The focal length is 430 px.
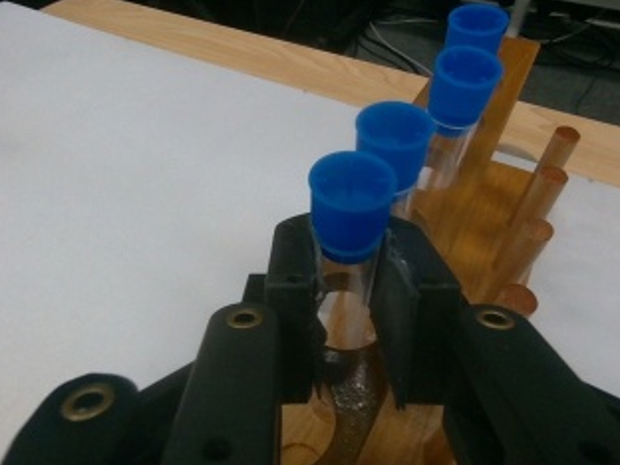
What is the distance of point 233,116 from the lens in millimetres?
312

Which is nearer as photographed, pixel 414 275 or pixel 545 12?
pixel 414 275

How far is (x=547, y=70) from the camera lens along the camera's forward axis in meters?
1.517

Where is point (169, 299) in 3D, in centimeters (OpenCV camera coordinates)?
(-6.9, 3.3, 21.2)

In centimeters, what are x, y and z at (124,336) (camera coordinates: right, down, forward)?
(-8.6, 4.9, 19.9)

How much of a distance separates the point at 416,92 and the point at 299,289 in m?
0.328

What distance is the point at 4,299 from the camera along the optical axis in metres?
0.214

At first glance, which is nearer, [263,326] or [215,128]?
[263,326]

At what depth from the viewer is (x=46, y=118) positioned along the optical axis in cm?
32.0

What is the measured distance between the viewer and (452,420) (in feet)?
0.238

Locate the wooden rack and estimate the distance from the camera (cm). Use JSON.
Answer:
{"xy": [477, 221], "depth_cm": 21.9}

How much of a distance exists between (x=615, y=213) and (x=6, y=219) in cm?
34.8

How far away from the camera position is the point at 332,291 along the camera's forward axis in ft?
0.269

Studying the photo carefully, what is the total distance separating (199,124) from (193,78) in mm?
66

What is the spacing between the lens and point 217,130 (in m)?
0.301

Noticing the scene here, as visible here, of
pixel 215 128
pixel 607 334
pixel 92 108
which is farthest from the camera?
pixel 92 108

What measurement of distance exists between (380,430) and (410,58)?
65.60 inches

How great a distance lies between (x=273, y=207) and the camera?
250mm
